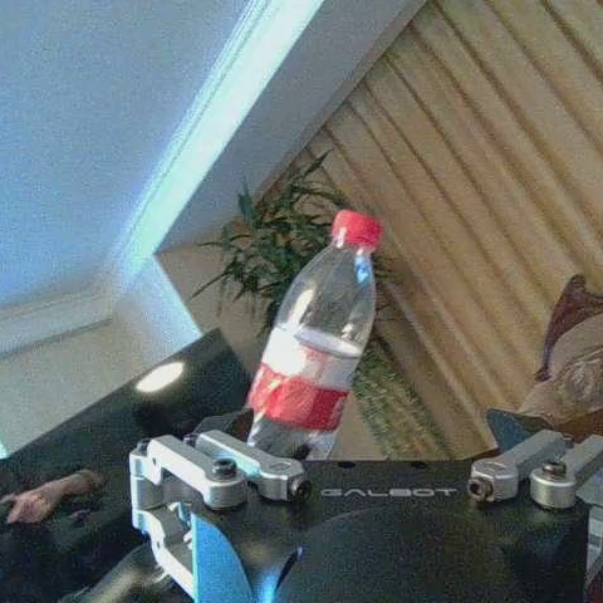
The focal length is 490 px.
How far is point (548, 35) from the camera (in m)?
2.14
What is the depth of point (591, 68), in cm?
207.3
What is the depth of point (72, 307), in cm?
323.9
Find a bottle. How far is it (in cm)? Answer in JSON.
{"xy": [325, 314], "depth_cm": 32.5}
